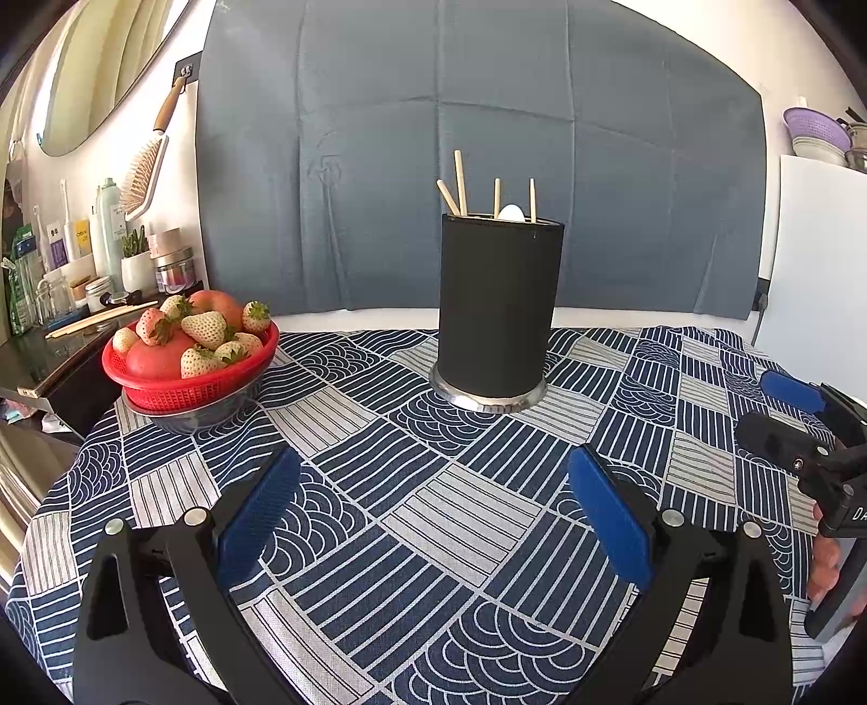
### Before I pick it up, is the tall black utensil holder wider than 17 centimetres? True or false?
false

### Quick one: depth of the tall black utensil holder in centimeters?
24.0

